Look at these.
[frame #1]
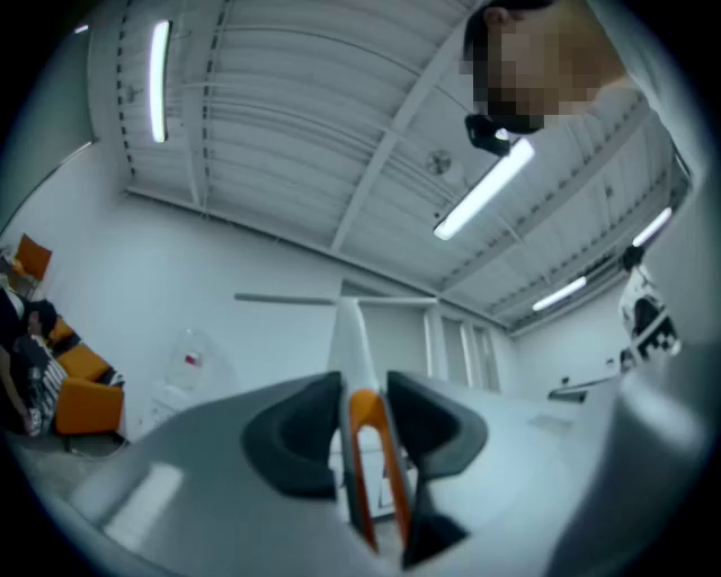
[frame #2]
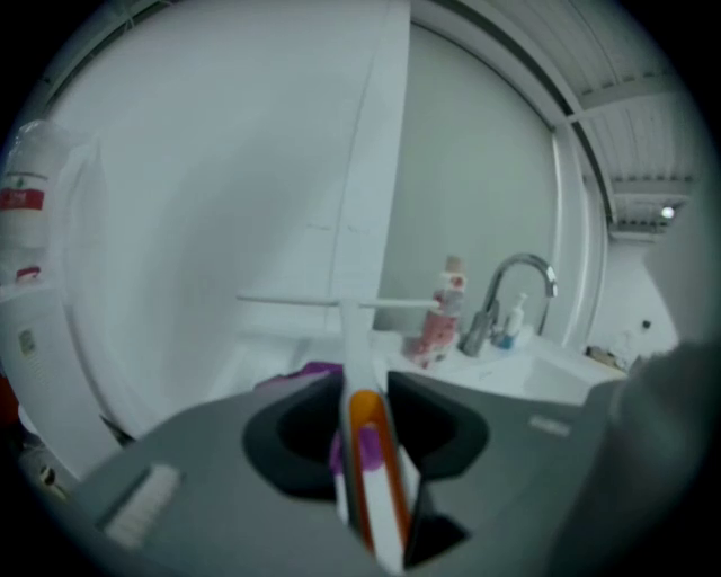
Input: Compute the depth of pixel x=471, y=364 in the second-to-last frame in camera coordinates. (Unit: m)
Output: The camera is 2.50 m from pixel x=471, y=364 in the second-to-last frame.
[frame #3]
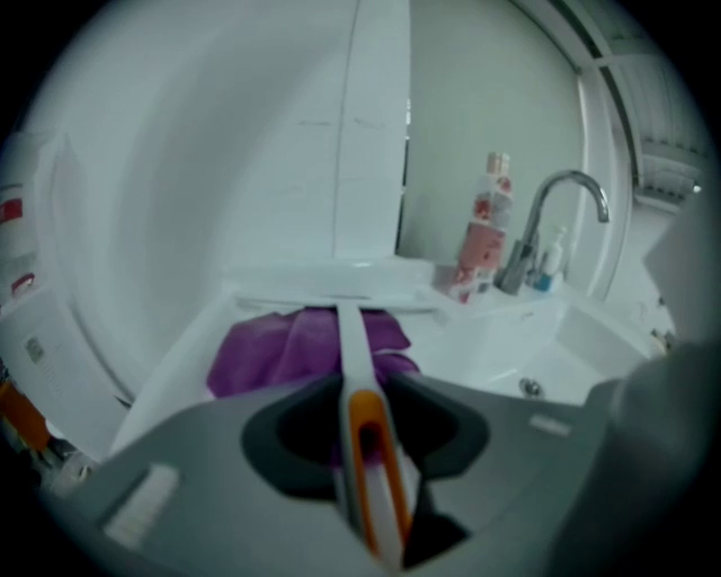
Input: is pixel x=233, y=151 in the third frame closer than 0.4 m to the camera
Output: Yes
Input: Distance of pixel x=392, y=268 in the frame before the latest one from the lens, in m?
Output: 0.48 m, roughly.
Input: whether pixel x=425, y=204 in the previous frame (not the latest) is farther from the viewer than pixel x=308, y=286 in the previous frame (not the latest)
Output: Yes
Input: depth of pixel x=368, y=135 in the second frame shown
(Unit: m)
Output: I'd say 0.27 m.
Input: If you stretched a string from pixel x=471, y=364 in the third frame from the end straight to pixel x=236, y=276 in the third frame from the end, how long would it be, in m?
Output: Straight line: 3.65 m.
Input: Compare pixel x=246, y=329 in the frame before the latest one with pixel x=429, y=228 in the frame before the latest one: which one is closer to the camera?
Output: Pixel x=246, y=329 in the frame before the latest one is closest.
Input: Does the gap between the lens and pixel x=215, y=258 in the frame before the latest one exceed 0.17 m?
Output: Yes
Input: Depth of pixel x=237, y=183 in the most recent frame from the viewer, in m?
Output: It's roughly 0.18 m from the lens.
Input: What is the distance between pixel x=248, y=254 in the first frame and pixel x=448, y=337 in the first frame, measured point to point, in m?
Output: Looks like 3.23 m.
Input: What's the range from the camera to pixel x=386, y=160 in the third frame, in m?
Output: Roughly 0.21 m.
